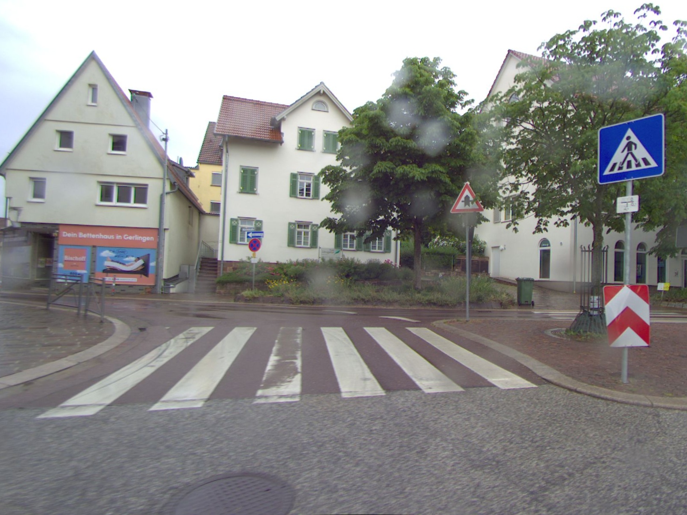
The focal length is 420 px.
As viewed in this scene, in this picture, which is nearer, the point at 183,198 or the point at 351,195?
the point at 351,195

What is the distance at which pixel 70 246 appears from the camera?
2214 centimetres

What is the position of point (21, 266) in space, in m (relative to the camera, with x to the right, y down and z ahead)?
(-18.21, 0.51, 25.01)

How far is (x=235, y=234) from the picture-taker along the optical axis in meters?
23.0

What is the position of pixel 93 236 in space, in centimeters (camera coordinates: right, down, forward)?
(-1263, -101, 2217)

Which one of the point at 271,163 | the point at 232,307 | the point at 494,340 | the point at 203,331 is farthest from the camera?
the point at 271,163

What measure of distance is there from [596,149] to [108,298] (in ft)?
65.4

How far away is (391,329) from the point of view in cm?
938

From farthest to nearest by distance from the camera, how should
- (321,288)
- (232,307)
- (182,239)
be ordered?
(182,239)
(232,307)
(321,288)

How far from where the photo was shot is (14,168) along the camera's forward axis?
21985 mm

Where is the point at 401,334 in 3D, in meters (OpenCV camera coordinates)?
(1.21, 1.53, 8.67)

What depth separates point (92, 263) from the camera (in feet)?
72.4

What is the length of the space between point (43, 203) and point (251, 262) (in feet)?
35.3

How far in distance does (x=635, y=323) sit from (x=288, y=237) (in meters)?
19.8

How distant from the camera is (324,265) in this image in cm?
2163

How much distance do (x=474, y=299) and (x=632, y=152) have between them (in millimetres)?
10948

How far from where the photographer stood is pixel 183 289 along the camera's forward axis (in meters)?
25.7

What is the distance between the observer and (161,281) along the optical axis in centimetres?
2238

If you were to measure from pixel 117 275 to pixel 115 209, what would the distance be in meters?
3.23

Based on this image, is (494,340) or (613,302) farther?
(494,340)

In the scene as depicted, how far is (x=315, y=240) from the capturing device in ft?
78.8

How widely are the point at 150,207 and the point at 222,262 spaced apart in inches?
175

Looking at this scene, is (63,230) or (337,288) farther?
(63,230)
